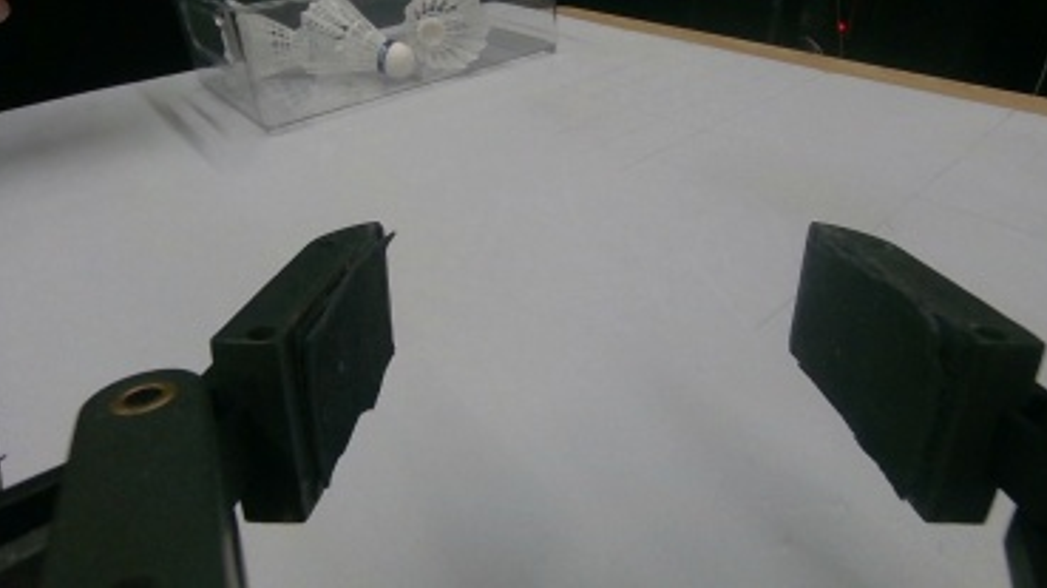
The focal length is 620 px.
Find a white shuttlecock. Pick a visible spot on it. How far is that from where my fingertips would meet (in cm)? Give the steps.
Where the fingertips would meet: pixel (592, 283), depth ≈ 11.2 cm
White shuttlecock: pixel (446, 26), depth ≈ 43.6 cm
Ahead = object depth - fingertip depth = 43.6 - 11.2 = 32.4 cm
Right of the fingertips ≈ -7.7 cm
Down from the fingertips ≈ -16.2 cm
Distance = sqrt(ahead^2 + right^2 + down^2) = sqrt(32.4^2 + (-7.7)^2 + (-16.2)^2) = 37.0 cm
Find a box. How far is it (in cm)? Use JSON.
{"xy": [324, 32], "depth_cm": 38.2}
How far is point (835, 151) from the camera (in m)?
0.334
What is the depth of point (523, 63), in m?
0.488
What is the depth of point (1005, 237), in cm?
25.7
